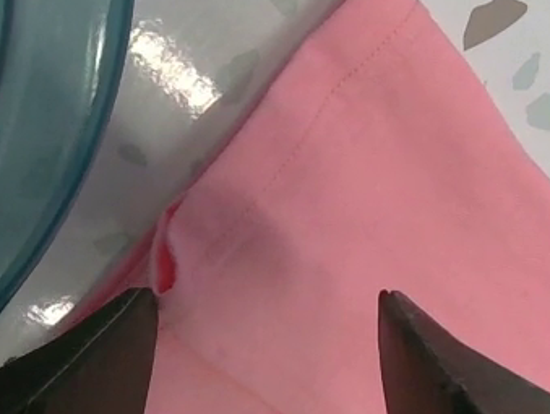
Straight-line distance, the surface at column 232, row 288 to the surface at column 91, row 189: 5 centimeters.
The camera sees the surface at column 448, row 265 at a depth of 22 centimeters.
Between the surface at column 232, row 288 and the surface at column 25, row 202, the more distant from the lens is the surface at column 232, row 288.
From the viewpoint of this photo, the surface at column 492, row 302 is 23 centimeters away.
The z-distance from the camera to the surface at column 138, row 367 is 13 centimeters.
